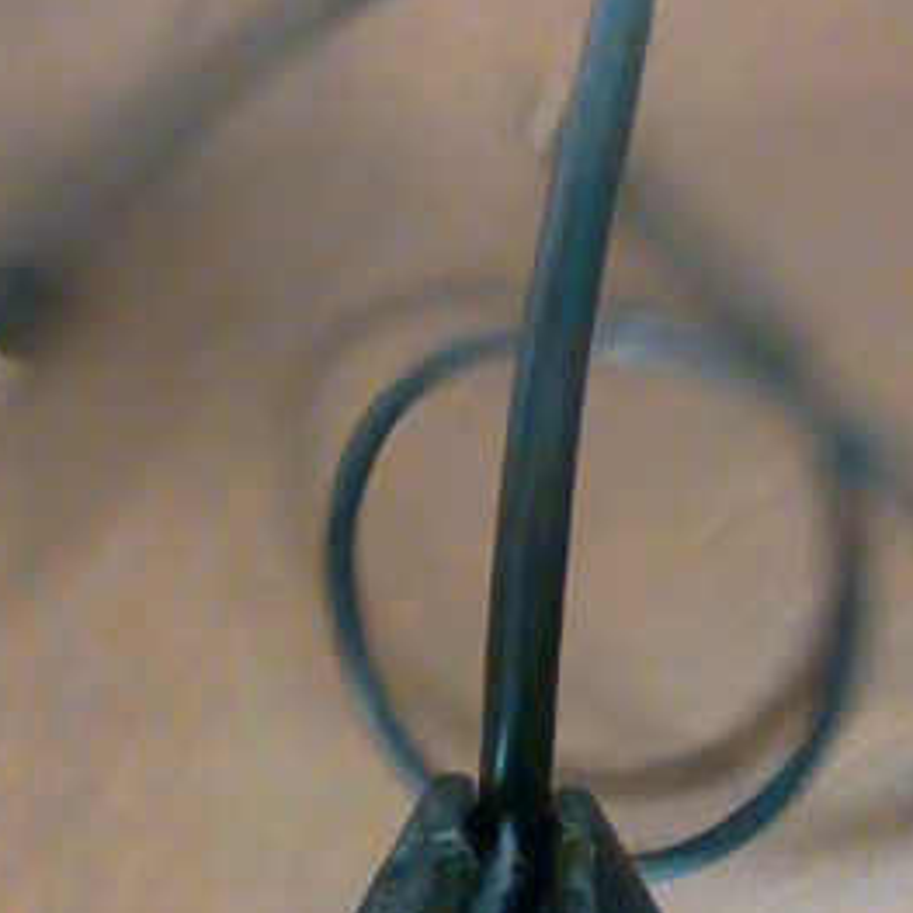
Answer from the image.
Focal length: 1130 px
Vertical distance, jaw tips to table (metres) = 0.108
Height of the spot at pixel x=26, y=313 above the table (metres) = 0.000
